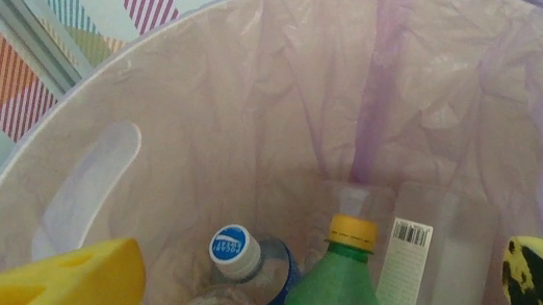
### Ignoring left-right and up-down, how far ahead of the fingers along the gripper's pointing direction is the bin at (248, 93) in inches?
Roughly 7.4 inches.

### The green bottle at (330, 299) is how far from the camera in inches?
About 9.2 inches.

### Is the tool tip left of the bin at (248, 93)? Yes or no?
no

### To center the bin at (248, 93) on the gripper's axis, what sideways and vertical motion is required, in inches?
To line the gripper up with the bin at (248, 93) in its own frame, it should move 1.9 inches to the left and 1.7 inches down.

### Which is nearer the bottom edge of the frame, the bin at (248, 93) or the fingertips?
The fingertips are nearer the bottom of the frame than the bin at (248, 93).

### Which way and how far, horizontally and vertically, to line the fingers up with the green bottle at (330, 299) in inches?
That's 0.3 inches to the right and 5.2 inches down.

